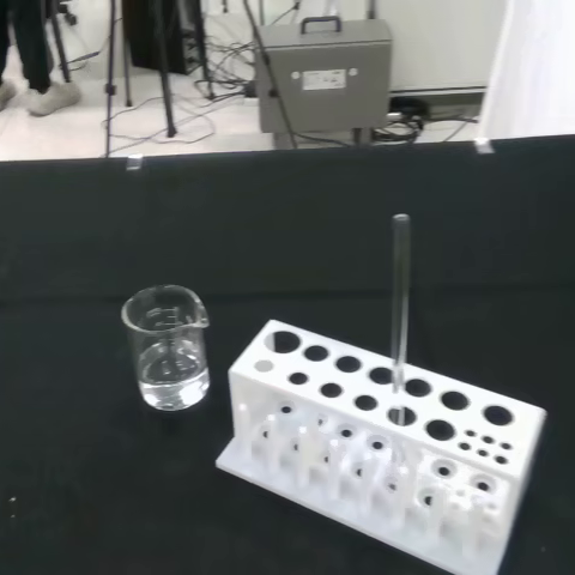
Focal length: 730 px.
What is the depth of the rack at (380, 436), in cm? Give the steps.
Physical size ~ 23.3 cm
Edges: (232, 402), (522, 498)
Apparent size = sqrt((522 - 232)**2 + (498 - 402)**2) = 305 px
Depth = focal length * physical size / apparent size = 730 * 23.3 / 305 = 55.8 cm
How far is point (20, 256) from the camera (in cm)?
88.3
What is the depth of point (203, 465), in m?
0.62
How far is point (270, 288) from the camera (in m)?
0.81
